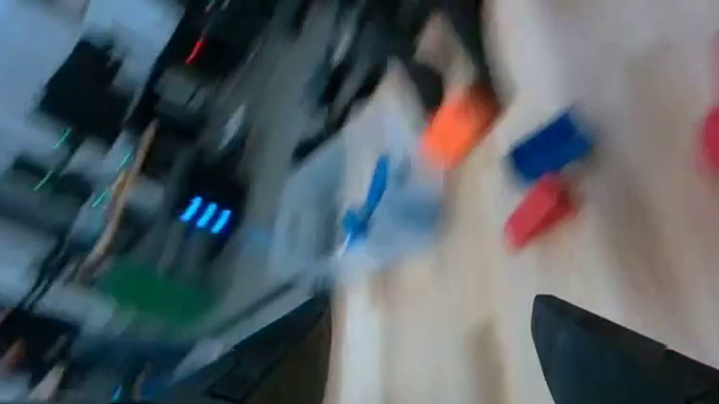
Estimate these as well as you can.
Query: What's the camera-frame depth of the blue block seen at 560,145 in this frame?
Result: ~12.9 inches
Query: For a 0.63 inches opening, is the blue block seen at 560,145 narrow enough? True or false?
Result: false
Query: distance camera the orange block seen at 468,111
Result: ~7.9 inches
